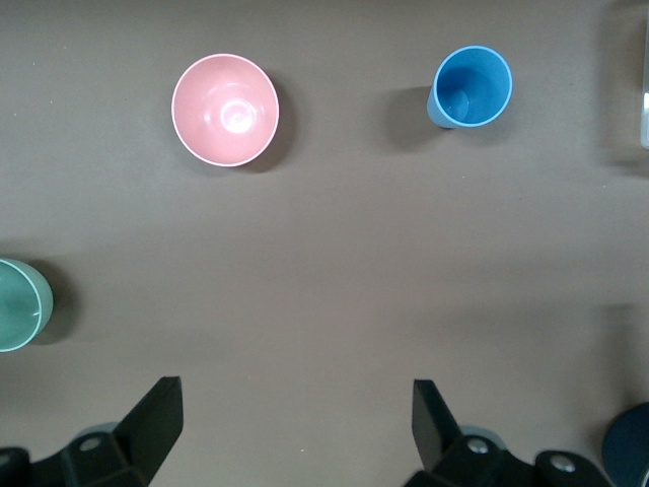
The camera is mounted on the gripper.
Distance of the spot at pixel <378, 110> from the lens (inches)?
20.8 inches
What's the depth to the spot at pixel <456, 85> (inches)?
20.0 inches
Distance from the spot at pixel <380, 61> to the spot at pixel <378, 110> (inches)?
2.5 inches
